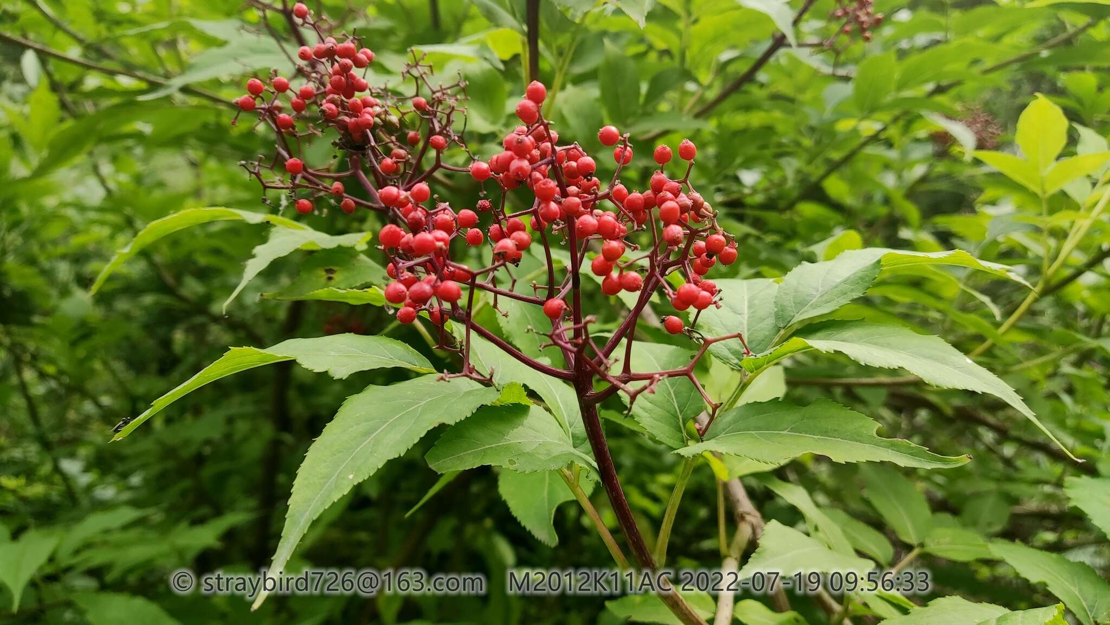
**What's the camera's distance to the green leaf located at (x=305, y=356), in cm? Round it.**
16 cm.

